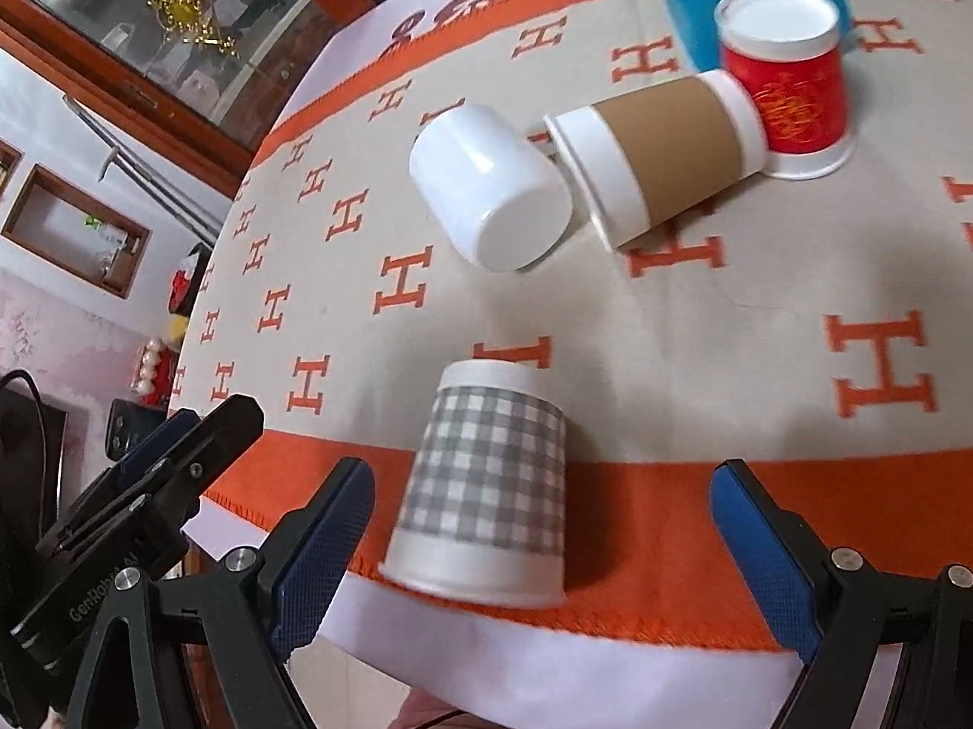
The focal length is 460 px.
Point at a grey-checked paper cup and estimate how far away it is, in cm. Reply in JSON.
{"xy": [486, 489], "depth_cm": 14.5}
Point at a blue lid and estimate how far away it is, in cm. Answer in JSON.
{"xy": [698, 13], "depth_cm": 18.0}
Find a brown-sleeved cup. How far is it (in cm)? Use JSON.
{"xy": [664, 155], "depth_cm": 16.4}
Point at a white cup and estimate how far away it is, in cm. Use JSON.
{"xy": [493, 185], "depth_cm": 20.1}
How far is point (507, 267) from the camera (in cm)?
22.9
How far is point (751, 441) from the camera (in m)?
0.163
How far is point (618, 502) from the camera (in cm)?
18.0
